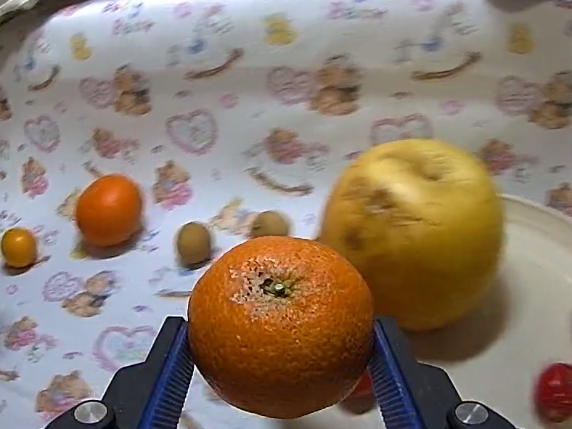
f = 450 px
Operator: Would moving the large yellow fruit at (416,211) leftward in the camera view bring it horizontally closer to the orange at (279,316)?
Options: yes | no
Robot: yes
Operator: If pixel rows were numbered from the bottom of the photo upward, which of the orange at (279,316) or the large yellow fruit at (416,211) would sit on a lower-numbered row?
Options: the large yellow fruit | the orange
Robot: the orange
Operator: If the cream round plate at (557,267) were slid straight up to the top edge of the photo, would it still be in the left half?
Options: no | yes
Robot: no
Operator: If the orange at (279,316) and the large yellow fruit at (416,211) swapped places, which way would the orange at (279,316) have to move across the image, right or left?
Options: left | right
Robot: right
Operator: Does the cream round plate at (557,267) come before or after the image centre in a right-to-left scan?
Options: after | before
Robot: before
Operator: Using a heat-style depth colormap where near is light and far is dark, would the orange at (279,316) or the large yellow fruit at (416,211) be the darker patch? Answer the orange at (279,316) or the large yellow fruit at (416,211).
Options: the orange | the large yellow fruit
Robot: the large yellow fruit
